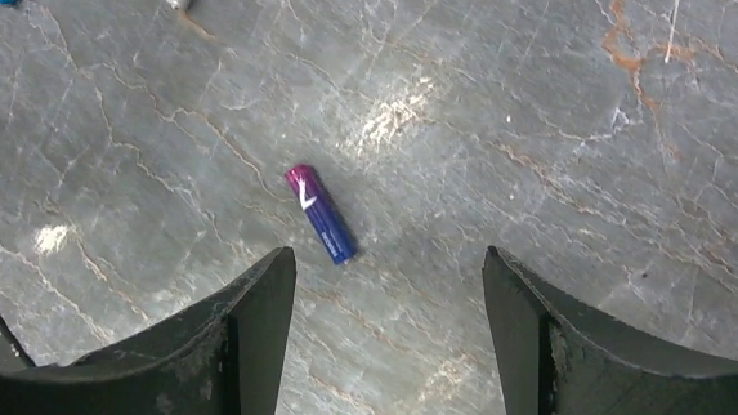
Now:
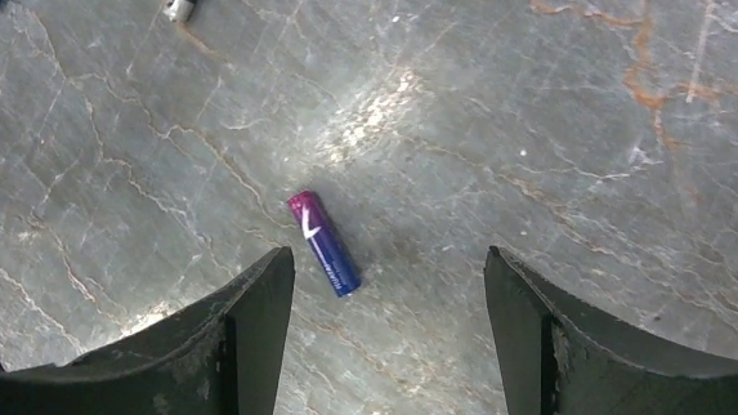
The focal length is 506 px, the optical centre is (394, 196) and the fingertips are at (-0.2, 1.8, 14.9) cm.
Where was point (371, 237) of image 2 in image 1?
[366, 207]
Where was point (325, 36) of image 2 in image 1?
[317, 17]
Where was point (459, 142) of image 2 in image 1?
[446, 111]
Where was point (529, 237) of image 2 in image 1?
[517, 201]
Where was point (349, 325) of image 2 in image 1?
[347, 293]
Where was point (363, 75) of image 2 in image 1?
[354, 52]
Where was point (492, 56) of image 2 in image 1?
[476, 27]
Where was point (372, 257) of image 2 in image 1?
[367, 226]
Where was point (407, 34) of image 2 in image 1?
[395, 10]
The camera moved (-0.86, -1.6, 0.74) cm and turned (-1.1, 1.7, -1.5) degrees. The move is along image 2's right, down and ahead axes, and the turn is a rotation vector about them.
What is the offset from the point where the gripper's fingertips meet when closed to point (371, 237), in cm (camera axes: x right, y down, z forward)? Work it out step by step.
Match in image 1: (366, 207)
Lens distortion: small
Corrected for the turn = (366, 207) rotated by (1.1, -1.7, 1.5) degrees = (351, 196)
Shift in y = 196 − 237 = -41 px
Pixels from centre = 196 − 196 = 0 px
Depth = (focal length × move down − pixels from centre × move ahead) / shift = (506 × (-1.6) − 0 × 0.74) / (-41) = (-809.6 − 0) / (-41) = -809.6 / (-41) = 19.7 cm
Right of the camera = (x − centre x) × depth / focal length = (371 − 394) × 19.7 / 506 = -0.9 cm
Down from the camera = (y − centre y) × depth / focal length = (237 − 196) × 19.7 / 506 = 1.6 cm
From the fingertips = (right, down, depth) − fingertips = (-0.9, 1.6, 19.7) − (-0.2, 1.8, 14.9) = (-0.7, -0.2, 4.8) cm
Would the fingertips close on that exact spot? no
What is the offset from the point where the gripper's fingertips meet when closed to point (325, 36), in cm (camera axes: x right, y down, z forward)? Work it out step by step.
Match in image 1: (317, 17)
Lens distortion: small
Corrected for the turn = (317, 17) rotated by (1.1, -1.7, 1.5) degrees = (306, 3)
Shift in y = 3 − 36 = -33 px
Pixels from centre = 3 − 196 = -193 px
Depth = (focal length × move down − pixels from centre × move ahead) / shift = (506 × (-1.6) − (-193) × 0.74) / (-33) = (-809.6 − (-142.82)) / (-33) = -666.78 / (-33) = 20.2 cm
Right of the camera = (x − centre x) × depth / focal length = (325 − 394) × 20.2 / 506 = -2.8 cm
Down from the camera = (y − centre y) × depth / focal length = (36 − 196) × 20.2 / 506 = -6.4 cm
From the fingertips = (right, down, depth) − fingertips = (-2.8, -6.4, 20.2) − (-0.2, 1.8, 14.9) = (-2.6, -8.2, 5.3) cm
Would the fingertips close on that exact spot? no
